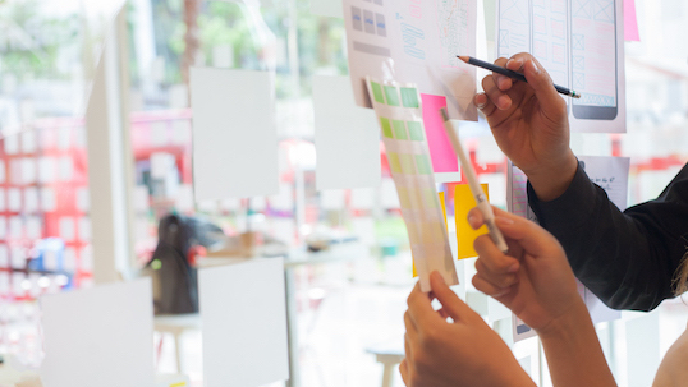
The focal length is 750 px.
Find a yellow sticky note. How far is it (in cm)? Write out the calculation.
Position in the image: (462, 220)
Opposite edges: (466, 184), (467, 257)
Apparent size = √((467 - 466)² + (257 - 184)²) = 73 px
True size ≈ 7.7 cm
Depth = focal length · true size / apparent size = 750 · 7.7 / 73 = 79.1 cm
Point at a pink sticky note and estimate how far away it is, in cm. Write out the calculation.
Position in the image: (437, 136)
Opposite edges: (429, 95), (446, 171)
Apparent size = √((446 - 429)² + (171 - 95)²) = 78 px
True size ≈ 8.2 cm
Depth = focal length · true size / apparent size = 750 · 8.2 / 78 = 78.8 cm
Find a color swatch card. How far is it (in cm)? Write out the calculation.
Position in the image: (413, 176)
Opposite edges: (390, 82), (449, 284)
Apparent size = √((449 - 390)² + (284 - 82)²) = 210 px
True size ≈ 17.6 cm
Depth = focal length · true size / apparent size = 750 · 17.6 / 210 = 62.9 cm
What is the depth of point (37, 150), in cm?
71.6
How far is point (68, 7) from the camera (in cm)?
70.1
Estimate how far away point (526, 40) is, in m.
0.809
